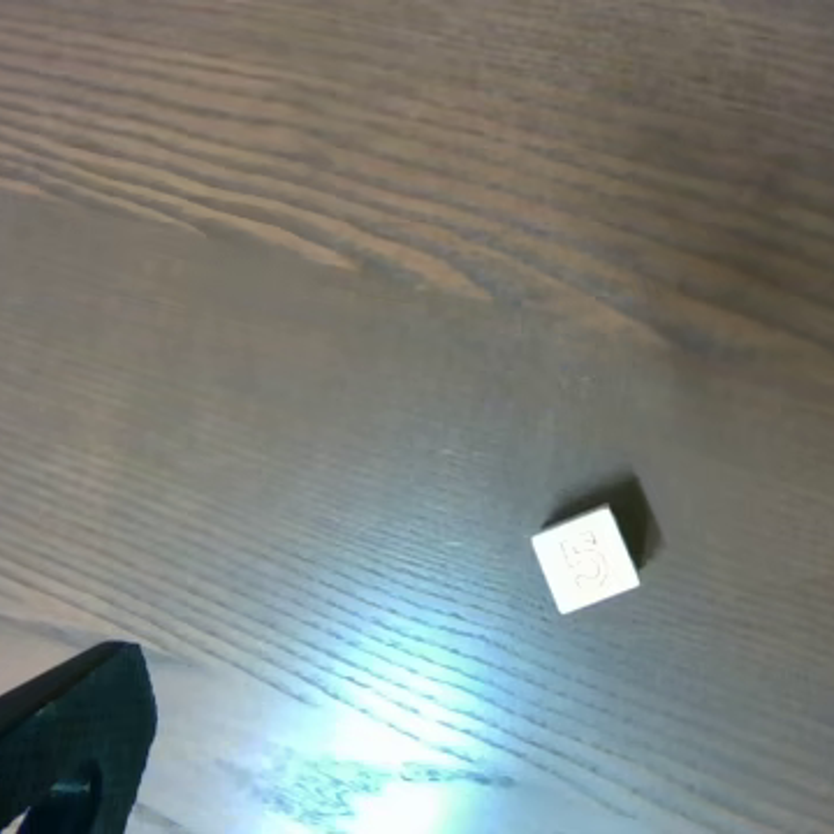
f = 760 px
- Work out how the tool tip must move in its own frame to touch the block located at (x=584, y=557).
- Right: 0.034 m, down: 0.092 m, forward: 0.151 m
